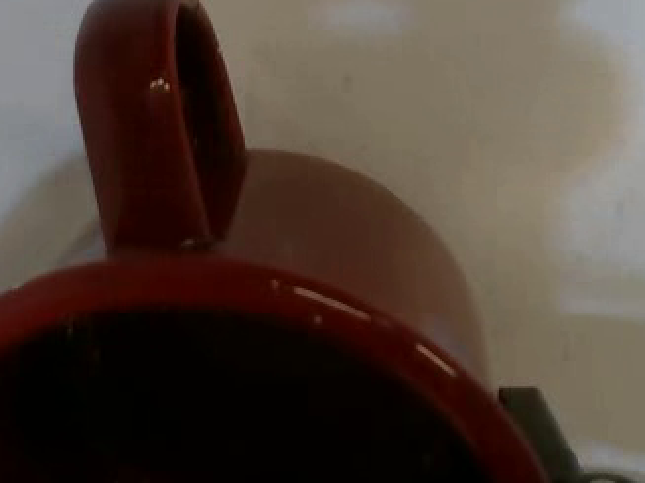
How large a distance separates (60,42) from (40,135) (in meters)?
0.020

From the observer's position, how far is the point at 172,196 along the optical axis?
0.136 meters

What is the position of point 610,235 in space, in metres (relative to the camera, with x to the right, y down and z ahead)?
(0.056, -0.001, 0.237)

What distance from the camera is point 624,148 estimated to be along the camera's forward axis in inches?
9.10

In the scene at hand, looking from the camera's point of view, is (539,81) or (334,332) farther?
(539,81)

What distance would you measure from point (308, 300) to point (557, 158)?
4.73 inches

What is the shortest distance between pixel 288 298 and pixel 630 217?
12.8cm

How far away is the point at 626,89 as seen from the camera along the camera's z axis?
0.227 meters

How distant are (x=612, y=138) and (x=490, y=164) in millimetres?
23

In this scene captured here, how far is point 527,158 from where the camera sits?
0.234 m

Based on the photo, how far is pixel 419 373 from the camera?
127 mm

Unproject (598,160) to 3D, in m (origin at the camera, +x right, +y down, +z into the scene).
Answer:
(0.053, -0.016, 0.232)

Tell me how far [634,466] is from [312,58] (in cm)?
10.8

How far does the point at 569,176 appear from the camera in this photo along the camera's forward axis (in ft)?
0.767

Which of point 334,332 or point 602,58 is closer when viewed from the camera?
point 334,332

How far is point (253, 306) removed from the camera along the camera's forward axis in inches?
4.89

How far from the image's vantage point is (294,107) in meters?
0.236

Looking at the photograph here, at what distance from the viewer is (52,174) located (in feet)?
0.808

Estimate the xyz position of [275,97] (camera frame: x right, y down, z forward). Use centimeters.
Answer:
(-0.9, -2.9, 23.5)

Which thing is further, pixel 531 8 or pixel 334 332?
pixel 531 8

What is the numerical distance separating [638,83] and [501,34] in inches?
1.06
